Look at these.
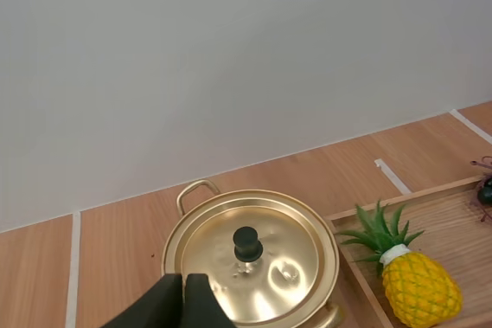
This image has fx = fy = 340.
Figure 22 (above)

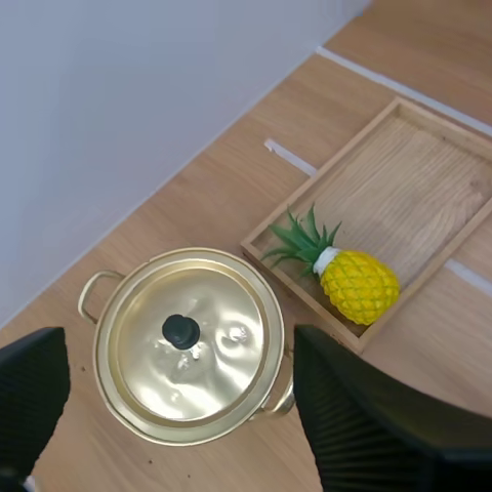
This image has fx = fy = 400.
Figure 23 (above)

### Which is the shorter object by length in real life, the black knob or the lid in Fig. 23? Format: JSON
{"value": "black knob"}

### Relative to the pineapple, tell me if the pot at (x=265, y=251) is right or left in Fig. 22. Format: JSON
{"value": "left"}

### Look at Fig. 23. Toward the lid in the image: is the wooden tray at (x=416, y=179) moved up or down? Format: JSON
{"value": "down"}

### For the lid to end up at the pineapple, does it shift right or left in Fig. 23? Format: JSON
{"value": "right"}

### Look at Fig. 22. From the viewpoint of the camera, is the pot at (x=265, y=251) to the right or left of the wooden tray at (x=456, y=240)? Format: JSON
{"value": "left"}

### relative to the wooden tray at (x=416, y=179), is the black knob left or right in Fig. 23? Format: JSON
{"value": "left"}

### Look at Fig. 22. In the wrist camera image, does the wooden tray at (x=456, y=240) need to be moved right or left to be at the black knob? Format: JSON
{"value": "left"}

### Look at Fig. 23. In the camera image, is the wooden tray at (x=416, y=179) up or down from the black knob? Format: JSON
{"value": "up"}

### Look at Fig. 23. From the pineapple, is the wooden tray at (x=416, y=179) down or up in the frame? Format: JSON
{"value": "up"}

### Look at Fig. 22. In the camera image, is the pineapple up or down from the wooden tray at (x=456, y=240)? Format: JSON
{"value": "down"}

